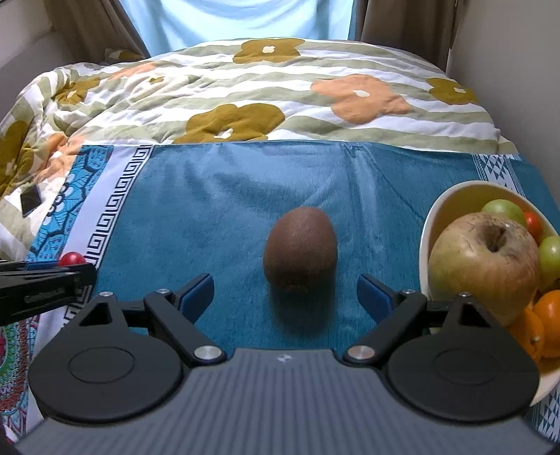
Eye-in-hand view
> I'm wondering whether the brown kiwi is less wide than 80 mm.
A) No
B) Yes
B) Yes
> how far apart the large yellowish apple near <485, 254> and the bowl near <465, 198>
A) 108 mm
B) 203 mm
A) 108 mm
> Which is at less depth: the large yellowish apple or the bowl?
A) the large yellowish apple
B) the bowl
A) the large yellowish apple
